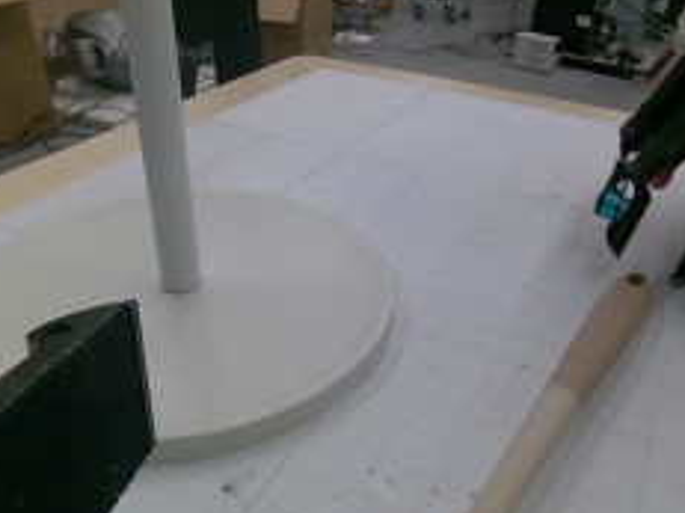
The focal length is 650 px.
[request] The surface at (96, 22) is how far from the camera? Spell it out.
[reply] One hundred inches
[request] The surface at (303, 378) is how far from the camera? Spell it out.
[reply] Eleven inches
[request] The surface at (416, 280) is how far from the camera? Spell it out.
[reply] Fourteen inches
